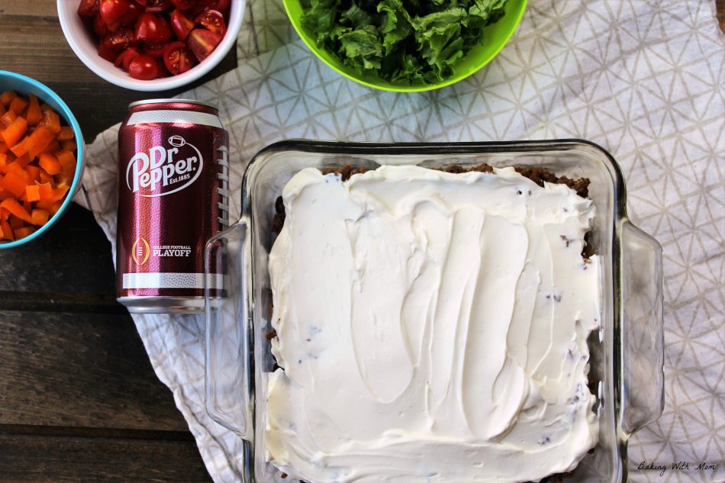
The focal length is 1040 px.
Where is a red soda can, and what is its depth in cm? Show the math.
Pixel: (169, 203)
Edge pixels: (160, 311), (178, 99)
Size in the image = sqrt((178 - 160)**2 + (311 - 99)**2) = 213 px
Actual size ~ 12.8 cm
Depth = focal length * actual size / size in the image = 1040 * 12.8 / 213 = 62.5 cm
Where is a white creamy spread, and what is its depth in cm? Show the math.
Pixel: (430, 329)
Edge pixels: (275, 356), (597, 294)
Size in the image = sqrt((597 - 275)**2 + (356 - 294)**2) = 328 px
Actual size ~ 18.6 cm
Depth = focal length * actual size / size in the image = 1040 * 18.6 / 328 = 59.0 cm
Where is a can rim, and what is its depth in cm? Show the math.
Pixel: (171, 101)
Edge pixels: (129, 104), (217, 107)
Size in the image = sqrt((217 - 129)**2 + (107 - 104)**2) = 88 px
Actual size ~ 5.3 cm
Depth = focal length * actual size / size in the image = 1040 * 5.3 / 88 = 62.6 cm
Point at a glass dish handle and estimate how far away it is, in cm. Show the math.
Pixel: (228, 331)
Edge pixels: (227, 229), (230, 429)
Size in the image = sqrt((230 - 227)**2 + (429 - 229)**2) = 200 px
Actual size ~ 12.0 cm
Depth = focal length * actual size / size in the image = 1040 * 12.0 / 200 = 62.4 cm
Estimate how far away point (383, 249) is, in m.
0.588
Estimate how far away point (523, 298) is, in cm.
58.6
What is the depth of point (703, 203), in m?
0.671
